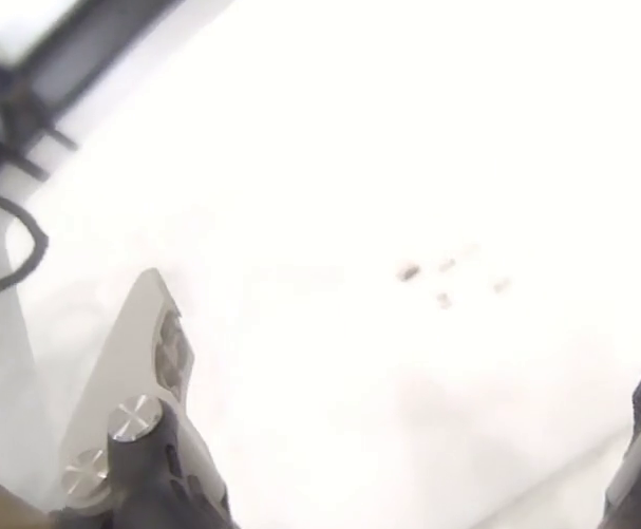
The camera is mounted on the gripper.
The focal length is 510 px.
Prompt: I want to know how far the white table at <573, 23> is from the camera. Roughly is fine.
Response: 257 mm.

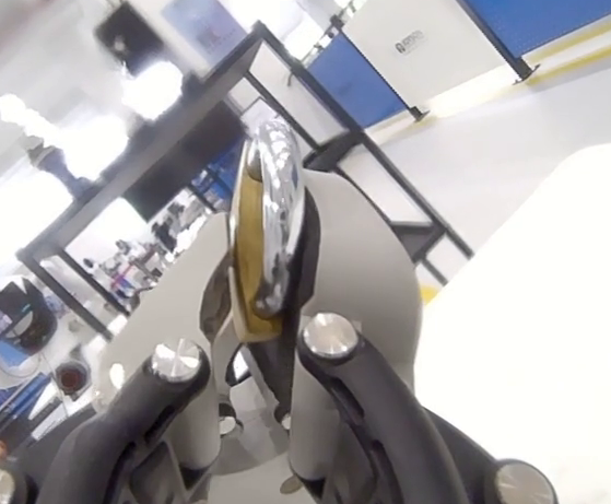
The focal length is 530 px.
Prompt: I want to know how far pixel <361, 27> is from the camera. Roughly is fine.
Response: 4033 mm.

